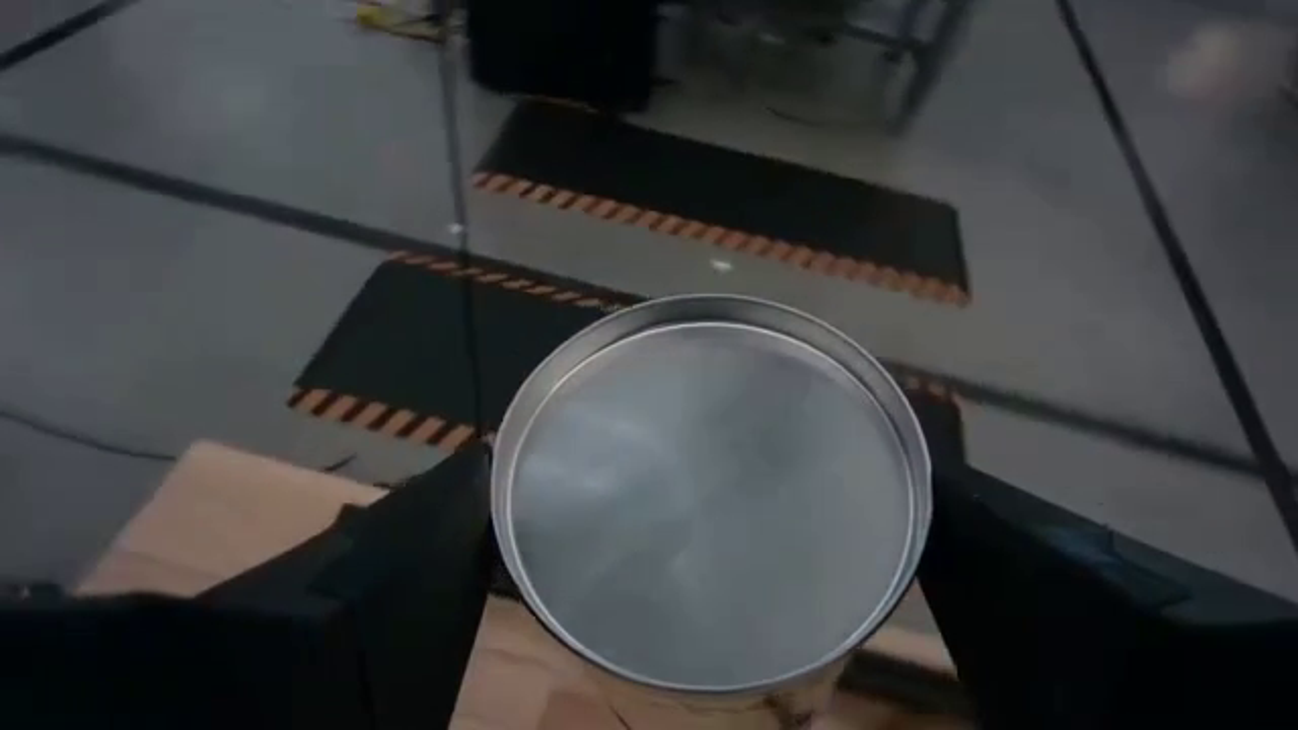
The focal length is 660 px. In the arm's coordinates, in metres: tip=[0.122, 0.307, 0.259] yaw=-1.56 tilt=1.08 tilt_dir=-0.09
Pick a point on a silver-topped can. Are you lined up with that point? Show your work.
Silver-topped can: pixel (708, 497)
Spot straight below the gripper: (714, 485)
Gap right in the image ~ -0.002 m
Gap up in the image ~ -0.006 m
Image right, in the arm's axes = (cos(yaw), sin(yaw)) = (cos(-1.56), sin(-1.56)) = (0.011, -1.000)
Image up, in the arm's axes = (-sin(yaw), cos(yaw)) = (1.000, 0.011)
Move = gap right * image right + gap up * image up = -0.002 * (0.011, -1.000) + (-0.006) * (1.000, 0.011) = (-0.006, 0.002) m
Target = tip + move = (0.122, 0.307) + (-0.006, 0.002) = (0.116, 0.309) m
Length of the move = sqrt((-0.006)**2 + 0.002**2) = 0.006 m
Lined up (within 0.02 m)? 0.006 < 0.02, so yes
